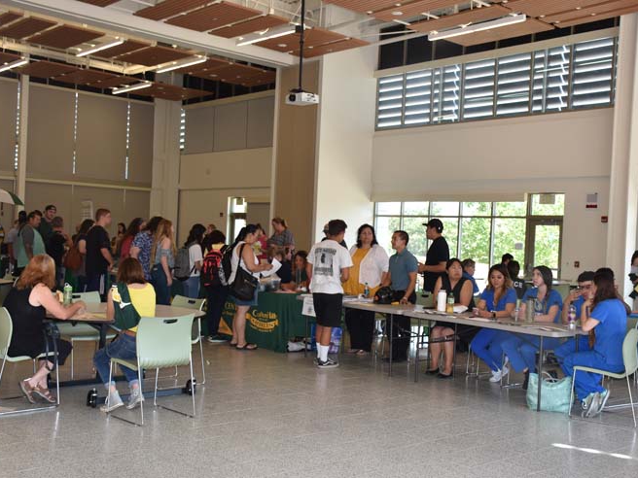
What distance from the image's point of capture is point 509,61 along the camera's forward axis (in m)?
12.9

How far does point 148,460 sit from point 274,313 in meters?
4.43

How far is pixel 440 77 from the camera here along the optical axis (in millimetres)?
13951

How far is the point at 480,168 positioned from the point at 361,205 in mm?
2610

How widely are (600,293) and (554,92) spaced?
694 cm

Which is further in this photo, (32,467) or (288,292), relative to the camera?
(288,292)

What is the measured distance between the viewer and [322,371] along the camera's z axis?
25.6 ft

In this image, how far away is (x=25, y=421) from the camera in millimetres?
5362

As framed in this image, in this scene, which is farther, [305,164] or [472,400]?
[305,164]

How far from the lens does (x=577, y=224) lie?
1197 centimetres

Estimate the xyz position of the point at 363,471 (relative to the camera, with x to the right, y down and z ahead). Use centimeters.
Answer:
(26, 136, 456)

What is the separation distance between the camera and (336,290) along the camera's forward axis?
7.99m

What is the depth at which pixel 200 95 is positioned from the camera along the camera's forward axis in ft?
55.7

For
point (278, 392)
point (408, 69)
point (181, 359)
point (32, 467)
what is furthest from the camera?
point (408, 69)

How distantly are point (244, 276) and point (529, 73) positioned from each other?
661 centimetres

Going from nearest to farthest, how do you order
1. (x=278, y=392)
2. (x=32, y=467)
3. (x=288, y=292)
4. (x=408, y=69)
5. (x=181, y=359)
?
(x=32, y=467) → (x=181, y=359) → (x=278, y=392) → (x=288, y=292) → (x=408, y=69)

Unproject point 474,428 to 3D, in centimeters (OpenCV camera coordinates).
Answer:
(113, 139, 571)

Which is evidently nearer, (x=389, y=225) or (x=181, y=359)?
(x=181, y=359)

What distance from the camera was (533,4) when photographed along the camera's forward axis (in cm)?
941

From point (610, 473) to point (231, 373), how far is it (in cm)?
378

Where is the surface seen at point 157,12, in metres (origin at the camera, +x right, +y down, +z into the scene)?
(-2.24, -3.14, 10.79)

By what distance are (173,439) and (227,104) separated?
47.0ft

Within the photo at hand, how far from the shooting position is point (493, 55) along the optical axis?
42.6 ft
